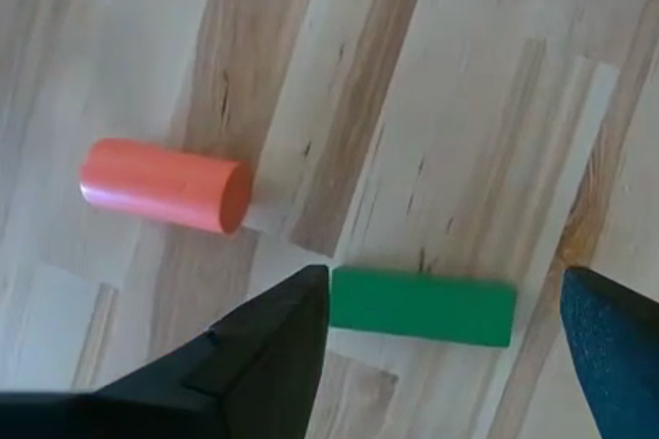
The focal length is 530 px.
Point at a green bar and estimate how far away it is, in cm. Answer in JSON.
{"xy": [423, 308], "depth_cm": 21.3}
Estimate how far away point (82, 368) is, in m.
0.24
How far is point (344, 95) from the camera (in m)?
0.23
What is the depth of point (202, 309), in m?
0.24
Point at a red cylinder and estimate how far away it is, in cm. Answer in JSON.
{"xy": [163, 184], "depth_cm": 20.9}
